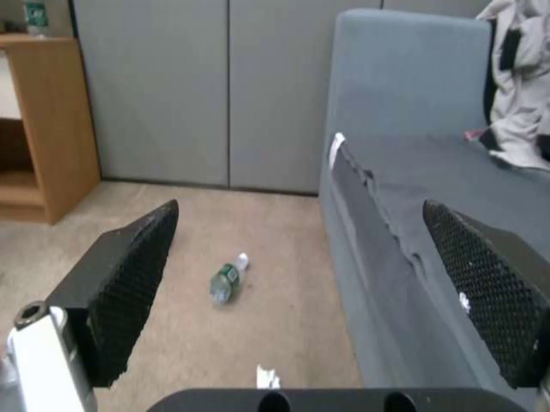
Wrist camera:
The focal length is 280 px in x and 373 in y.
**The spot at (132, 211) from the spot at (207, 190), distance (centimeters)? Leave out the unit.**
30.0

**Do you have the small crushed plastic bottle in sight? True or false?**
true

